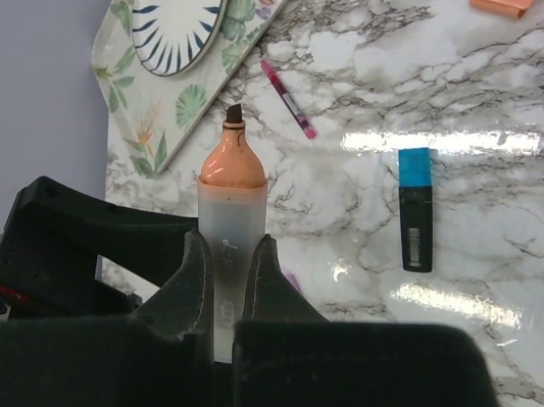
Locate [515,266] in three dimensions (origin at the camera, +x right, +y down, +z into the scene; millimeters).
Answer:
(184, 48, 308)

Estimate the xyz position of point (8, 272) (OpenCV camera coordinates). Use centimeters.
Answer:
(-11.6, 3.1, 17.1)

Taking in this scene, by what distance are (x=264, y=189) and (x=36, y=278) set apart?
0.122m

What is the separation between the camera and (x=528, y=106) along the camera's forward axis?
0.980 feet

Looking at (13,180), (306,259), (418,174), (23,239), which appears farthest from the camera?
(13,180)

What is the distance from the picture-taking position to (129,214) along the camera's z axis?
0.215 meters

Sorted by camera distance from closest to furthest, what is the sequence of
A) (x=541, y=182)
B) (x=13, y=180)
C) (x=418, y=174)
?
(x=541, y=182), (x=418, y=174), (x=13, y=180)

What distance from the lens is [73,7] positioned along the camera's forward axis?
651 millimetres

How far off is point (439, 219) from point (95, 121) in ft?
1.997

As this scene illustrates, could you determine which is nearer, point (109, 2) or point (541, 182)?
point (541, 182)

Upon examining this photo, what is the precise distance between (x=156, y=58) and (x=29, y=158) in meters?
0.275

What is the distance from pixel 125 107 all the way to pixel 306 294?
0.437 m

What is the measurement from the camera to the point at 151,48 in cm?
56.9

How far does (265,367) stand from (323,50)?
418 mm

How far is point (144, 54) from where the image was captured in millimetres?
578

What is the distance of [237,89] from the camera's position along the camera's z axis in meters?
0.488

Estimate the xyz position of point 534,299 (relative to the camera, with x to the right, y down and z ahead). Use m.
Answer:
(0.193, 0.070, 0.301)

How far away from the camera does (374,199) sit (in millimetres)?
379

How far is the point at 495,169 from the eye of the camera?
12.35 inches

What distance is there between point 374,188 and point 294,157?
9.8 cm

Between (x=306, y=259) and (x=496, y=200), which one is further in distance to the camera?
(x=306, y=259)

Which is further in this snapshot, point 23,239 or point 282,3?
point 282,3

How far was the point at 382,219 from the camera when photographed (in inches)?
14.73
